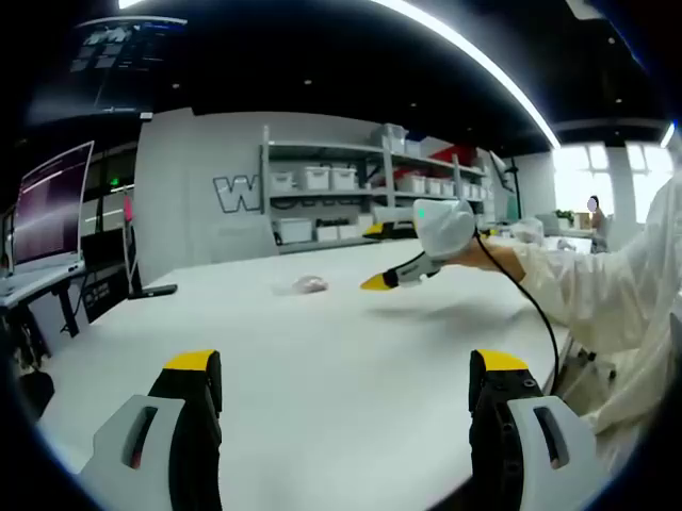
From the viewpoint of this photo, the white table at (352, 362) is 22 cm away.
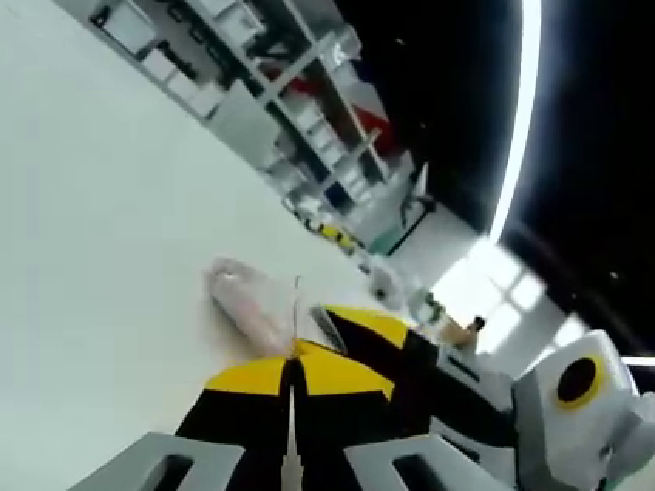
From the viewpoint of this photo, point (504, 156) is 351 cm away.
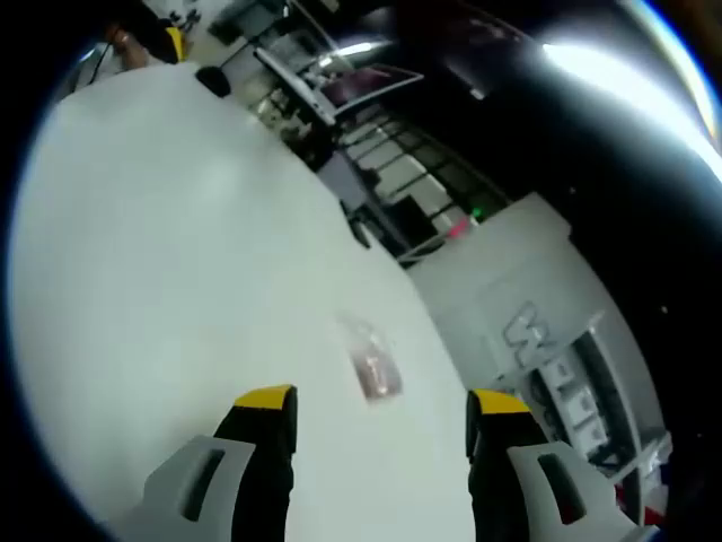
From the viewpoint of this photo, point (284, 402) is 9 cm away.
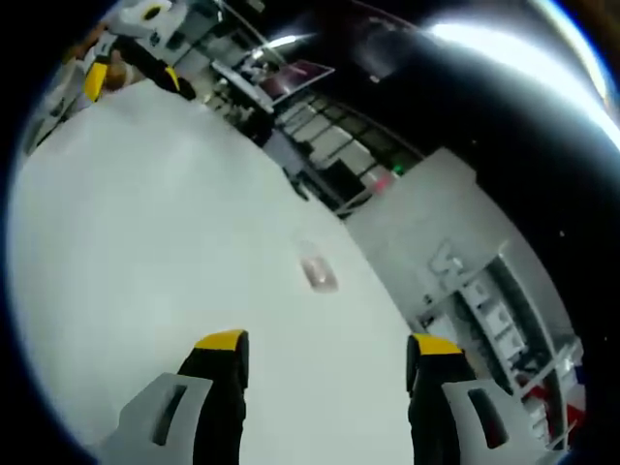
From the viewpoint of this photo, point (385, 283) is 264 cm away.
